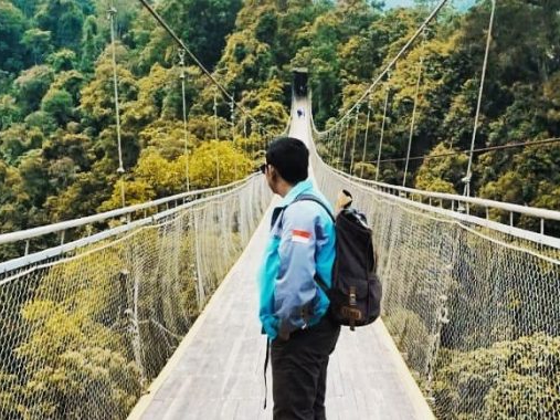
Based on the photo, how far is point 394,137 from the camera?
22.9 m

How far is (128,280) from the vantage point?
2.71 m

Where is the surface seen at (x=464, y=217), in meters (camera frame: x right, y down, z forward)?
(0.67, 0.03, 2.47)

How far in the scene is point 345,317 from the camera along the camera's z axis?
152cm

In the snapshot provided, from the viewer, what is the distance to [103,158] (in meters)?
23.3

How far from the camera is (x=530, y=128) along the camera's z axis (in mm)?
18641

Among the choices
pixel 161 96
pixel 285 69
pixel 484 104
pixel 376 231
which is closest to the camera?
pixel 376 231

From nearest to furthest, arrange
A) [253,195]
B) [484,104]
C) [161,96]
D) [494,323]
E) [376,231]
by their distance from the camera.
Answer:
[494,323], [376,231], [253,195], [484,104], [161,96]

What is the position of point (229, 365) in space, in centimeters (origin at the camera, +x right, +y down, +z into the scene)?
(-24, 72, 317)

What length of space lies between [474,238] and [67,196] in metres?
19.7

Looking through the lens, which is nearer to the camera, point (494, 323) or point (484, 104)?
point (494, 323)

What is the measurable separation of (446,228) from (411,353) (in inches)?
29.8

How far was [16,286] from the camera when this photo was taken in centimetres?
170

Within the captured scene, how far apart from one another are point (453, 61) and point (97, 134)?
43.7ft

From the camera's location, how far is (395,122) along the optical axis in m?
23.4

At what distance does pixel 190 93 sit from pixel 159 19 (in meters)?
23.6

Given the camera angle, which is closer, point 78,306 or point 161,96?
point 78,306

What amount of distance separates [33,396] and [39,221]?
20.7 metres

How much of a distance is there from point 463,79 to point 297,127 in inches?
544

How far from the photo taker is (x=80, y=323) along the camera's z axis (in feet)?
7.46

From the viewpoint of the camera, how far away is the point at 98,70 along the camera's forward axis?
29.5 m

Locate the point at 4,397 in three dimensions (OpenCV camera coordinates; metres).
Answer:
(-0.80, 0.55, 2.01)

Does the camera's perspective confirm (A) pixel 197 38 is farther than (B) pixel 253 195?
Yes
